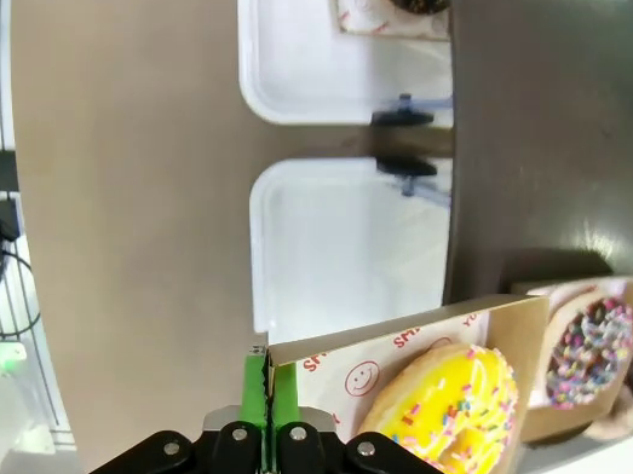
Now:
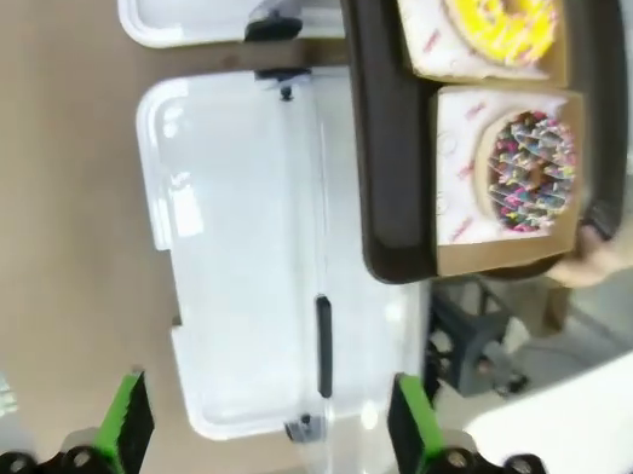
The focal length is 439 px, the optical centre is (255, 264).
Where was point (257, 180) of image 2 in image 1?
[363, 270]
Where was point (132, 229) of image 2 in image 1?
[231, 307]
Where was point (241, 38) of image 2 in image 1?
[367, 122]
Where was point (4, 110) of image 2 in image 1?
[98, 168]
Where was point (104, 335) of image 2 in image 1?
[187, 405]
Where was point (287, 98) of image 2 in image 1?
[407, 194]
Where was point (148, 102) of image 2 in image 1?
[266, 181]
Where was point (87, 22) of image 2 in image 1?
[201, 82]
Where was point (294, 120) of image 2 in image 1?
[407, 212]
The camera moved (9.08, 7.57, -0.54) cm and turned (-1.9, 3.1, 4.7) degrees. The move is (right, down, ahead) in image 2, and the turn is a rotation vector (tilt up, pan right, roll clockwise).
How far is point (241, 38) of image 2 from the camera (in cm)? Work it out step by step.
Same point in image 1: (367, 122)
Lens distortion: too large to triangulate
Estimated depth ≈ 41.3 cm
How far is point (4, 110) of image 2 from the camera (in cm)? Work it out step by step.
Same point in image 1: (98, 168)
Lens distortion: too large to triangulate
Estimated depth ≈ 41.8 cm
